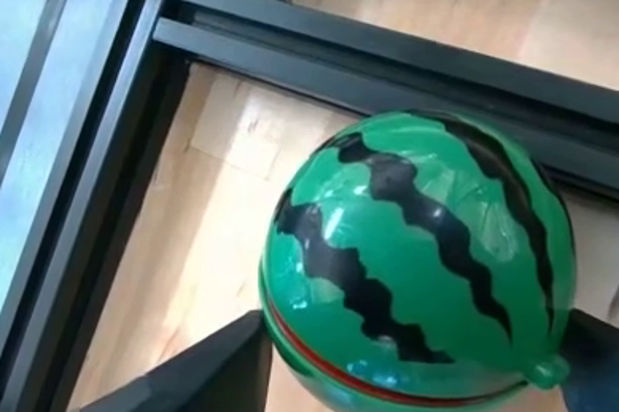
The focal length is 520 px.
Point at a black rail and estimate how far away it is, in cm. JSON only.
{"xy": [489, 91], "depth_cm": 12.0}
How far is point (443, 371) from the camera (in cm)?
8.3
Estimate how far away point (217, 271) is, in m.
0.160
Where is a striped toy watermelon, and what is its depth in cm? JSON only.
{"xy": [406, 258], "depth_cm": 7.9}
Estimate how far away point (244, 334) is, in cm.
9.2
